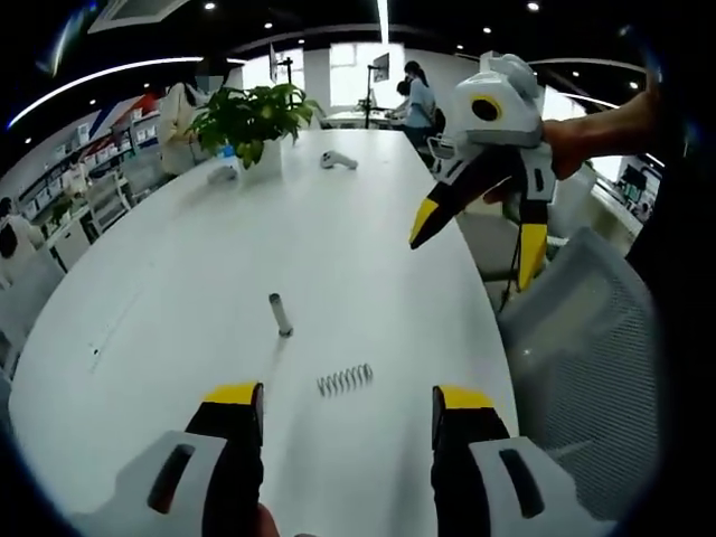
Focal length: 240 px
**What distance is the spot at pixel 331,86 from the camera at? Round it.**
Close to 396 centimetres.

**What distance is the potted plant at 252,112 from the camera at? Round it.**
Close to 48 centimetres.

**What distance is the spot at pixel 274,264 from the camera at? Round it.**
Close to 34 centimetres.

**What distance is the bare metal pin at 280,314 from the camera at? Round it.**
Close to 23 centimetres.

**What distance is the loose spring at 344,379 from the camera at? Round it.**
Close to 21 centimetres.

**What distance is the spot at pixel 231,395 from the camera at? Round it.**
Close to 8 centimetres.

